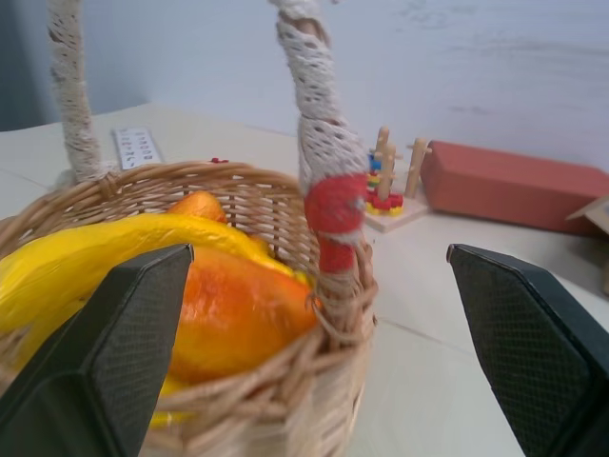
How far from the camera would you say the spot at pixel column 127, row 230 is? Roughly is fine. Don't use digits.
Nineteen centimetres.
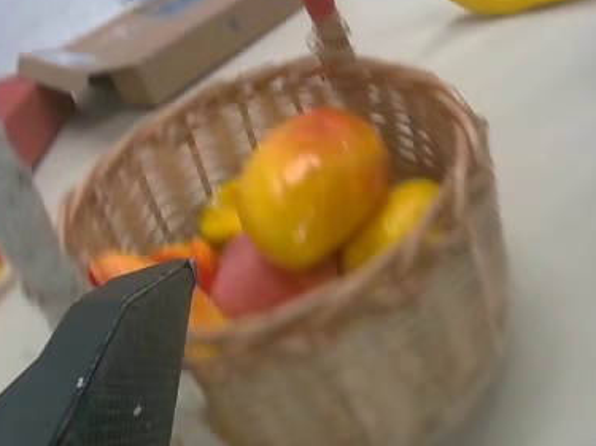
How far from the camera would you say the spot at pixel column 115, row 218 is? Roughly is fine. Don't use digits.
Thirty centimetres.
